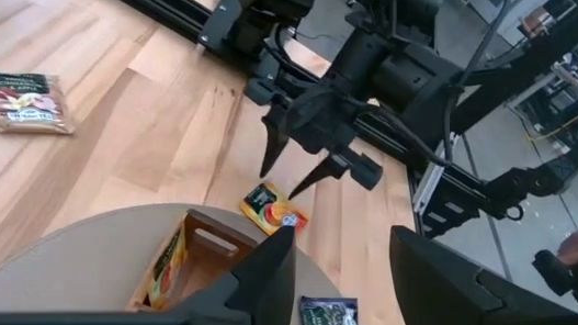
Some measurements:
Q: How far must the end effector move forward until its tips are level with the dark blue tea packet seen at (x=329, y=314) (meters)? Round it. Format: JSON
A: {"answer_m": 0.21}
